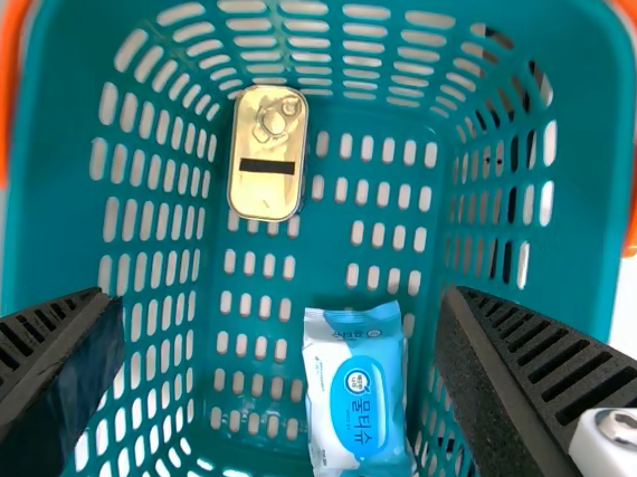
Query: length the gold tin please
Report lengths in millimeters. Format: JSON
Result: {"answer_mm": 102}
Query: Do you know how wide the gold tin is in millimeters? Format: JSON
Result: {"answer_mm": 58}
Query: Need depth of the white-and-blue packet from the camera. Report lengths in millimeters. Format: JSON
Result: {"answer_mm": 334}
